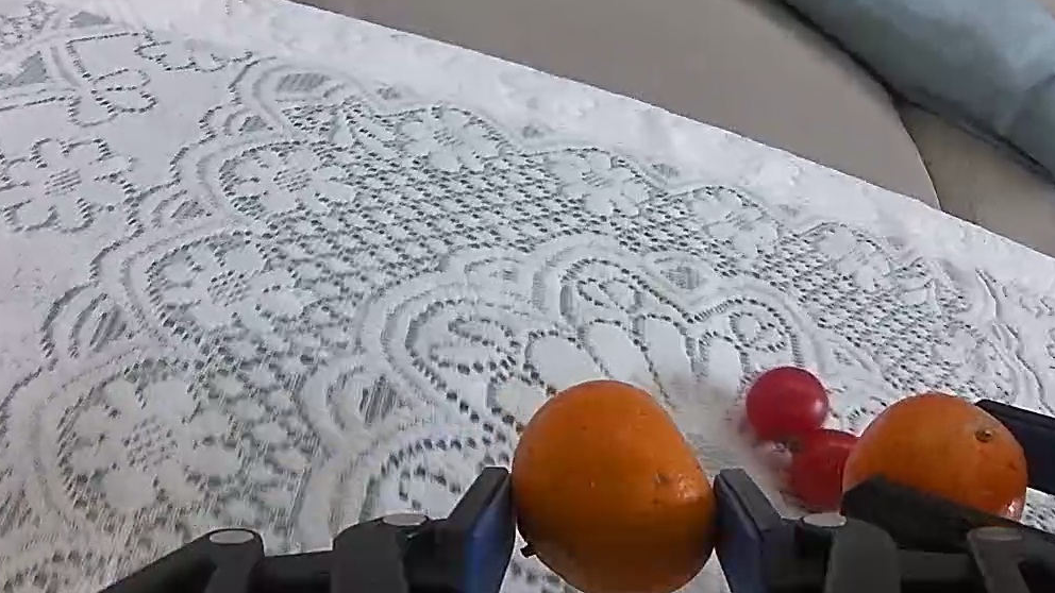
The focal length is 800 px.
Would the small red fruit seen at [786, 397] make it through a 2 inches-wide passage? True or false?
True
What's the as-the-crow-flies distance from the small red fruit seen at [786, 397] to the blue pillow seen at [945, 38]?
Best guess: 21.2 inches.
